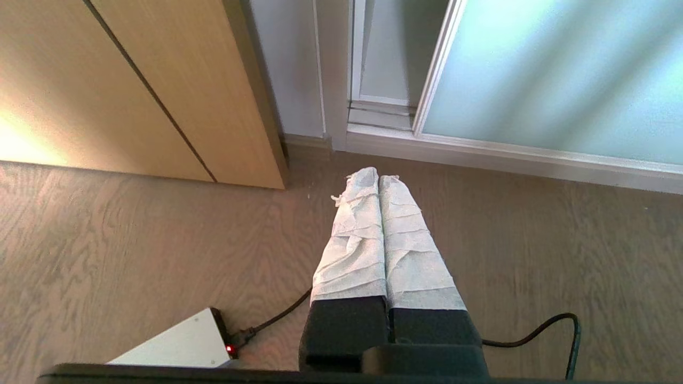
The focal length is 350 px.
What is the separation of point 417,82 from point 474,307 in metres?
0.510

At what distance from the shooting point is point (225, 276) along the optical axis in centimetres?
71.7

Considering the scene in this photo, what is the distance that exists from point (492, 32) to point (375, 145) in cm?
35.4

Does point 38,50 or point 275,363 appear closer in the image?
point 38,50

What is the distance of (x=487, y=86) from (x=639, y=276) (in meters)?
0.525

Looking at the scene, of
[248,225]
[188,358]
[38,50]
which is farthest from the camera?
[248,225]

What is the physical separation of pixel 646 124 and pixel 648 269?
0.312m

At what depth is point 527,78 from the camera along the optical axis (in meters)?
0.585

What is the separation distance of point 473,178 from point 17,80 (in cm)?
85.9

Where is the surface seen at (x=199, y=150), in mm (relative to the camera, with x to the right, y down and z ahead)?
(-272, -87, 654)

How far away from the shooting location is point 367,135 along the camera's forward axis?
31.10 inches

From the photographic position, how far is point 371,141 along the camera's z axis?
2.631ft

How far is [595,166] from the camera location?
2.521 ft

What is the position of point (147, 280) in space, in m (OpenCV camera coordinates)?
(-0.408, 0.175, 0.715)

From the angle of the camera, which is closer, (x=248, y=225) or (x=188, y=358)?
(x=188, y=358)

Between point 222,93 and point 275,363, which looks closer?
point 222,93

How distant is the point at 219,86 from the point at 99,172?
53.3 centimetres

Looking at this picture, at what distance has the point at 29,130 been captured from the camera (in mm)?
655

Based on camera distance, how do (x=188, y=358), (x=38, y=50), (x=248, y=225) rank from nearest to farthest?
(x=38, y=50)
(x=188, y=358)
(x=248, y=225)

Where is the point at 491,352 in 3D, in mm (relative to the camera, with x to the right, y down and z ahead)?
(281, 297, 656)

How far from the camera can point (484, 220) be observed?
77.4 cm

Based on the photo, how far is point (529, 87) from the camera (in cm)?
60.4

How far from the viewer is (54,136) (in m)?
0.667
